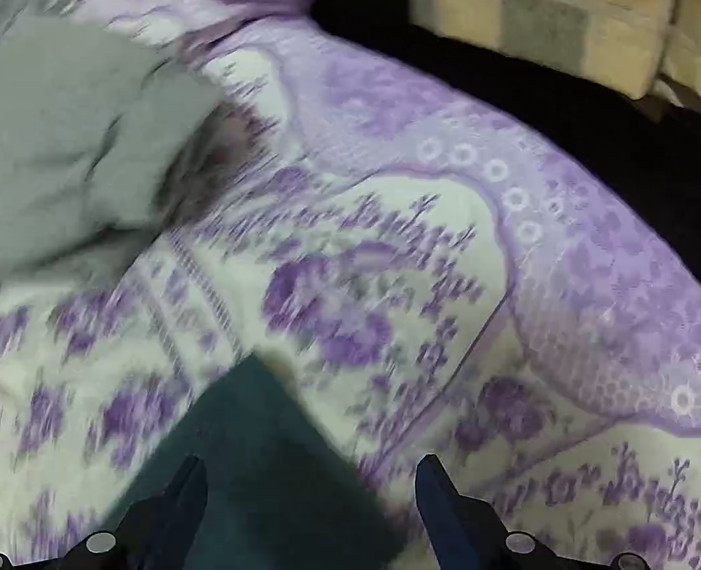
Not the pixel distance, the real one: how far is the surface at (108, 238) from the surface at (297, 209)? [cm] Return JSON.
=> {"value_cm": 11.9}
I want to know how far the surface at (297, 209) is from the camera. [cm] Return JSON.
=> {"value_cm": 23.6}
What depth does the camera see the surface at (111, 501) at? [cm] Return JSON.
=> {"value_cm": 14.1}
